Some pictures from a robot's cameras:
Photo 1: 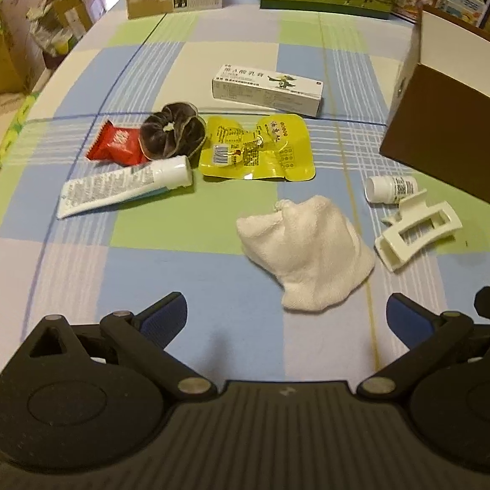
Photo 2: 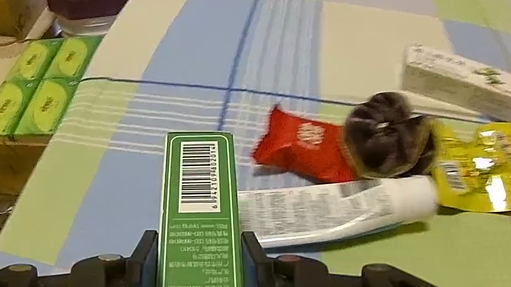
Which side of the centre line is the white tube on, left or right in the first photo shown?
Left
